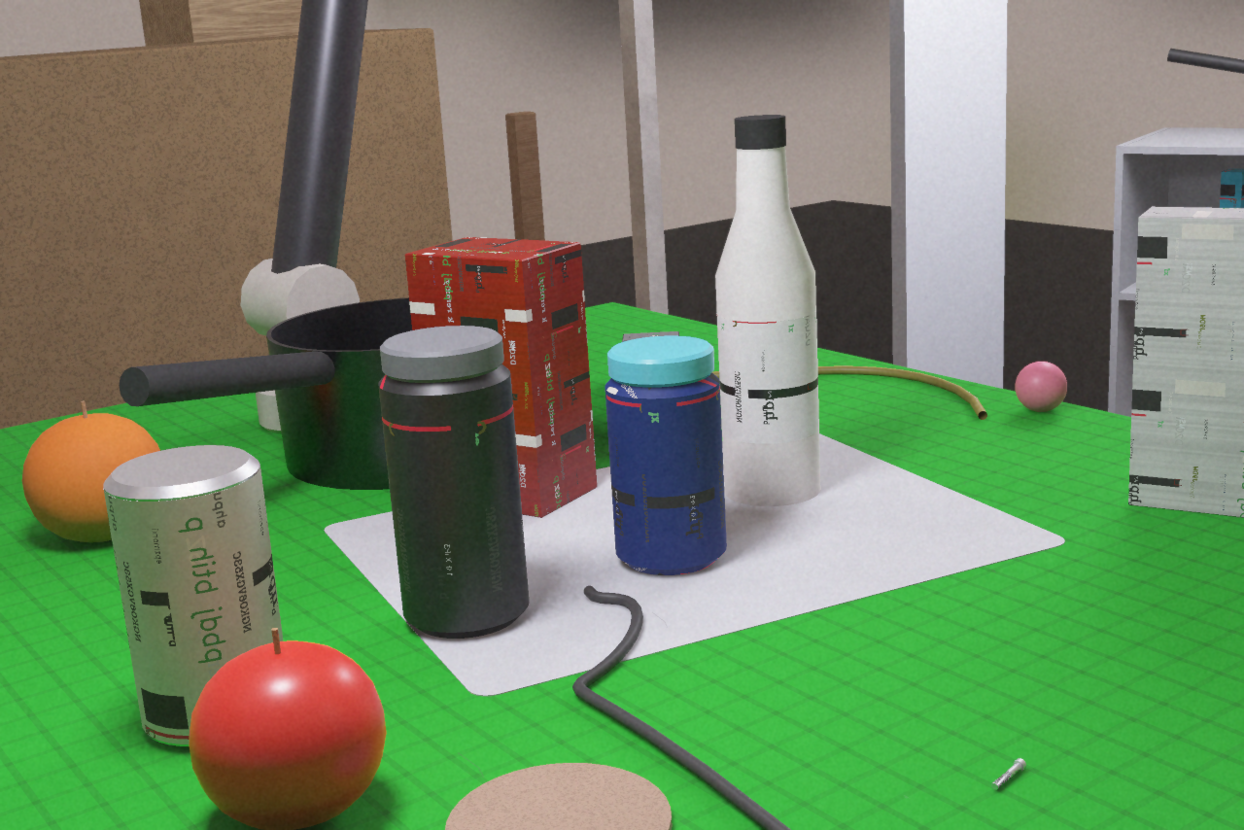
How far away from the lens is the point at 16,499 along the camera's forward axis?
1.022 m

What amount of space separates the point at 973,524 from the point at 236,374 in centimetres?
43.9

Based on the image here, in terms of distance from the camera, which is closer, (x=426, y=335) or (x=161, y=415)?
(x=426, y=335)

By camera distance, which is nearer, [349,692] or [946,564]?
[349,692]

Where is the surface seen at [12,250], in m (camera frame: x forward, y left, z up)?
(2.283, 0.925, 0.250)

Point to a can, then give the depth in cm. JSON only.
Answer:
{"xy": [190, 573], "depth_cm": 63.4}

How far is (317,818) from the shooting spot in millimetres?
575

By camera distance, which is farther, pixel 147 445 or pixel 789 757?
pixel 147 445

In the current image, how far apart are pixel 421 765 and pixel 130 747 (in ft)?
0.447

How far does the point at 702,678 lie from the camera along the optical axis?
698mm

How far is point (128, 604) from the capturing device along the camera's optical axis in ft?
2.124

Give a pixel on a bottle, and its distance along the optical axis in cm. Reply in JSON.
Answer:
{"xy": [767, 331], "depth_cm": 88.7}

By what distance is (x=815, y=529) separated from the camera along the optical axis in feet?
2.870

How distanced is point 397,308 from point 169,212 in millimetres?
1424

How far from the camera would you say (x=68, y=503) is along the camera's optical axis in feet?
2.917

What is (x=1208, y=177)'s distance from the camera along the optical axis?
2.649 metres

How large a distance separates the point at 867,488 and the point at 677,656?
0.259 meters

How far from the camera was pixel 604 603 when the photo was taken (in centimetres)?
78.6

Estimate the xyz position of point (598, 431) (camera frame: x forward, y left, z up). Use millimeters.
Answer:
(1096, 17, -12)
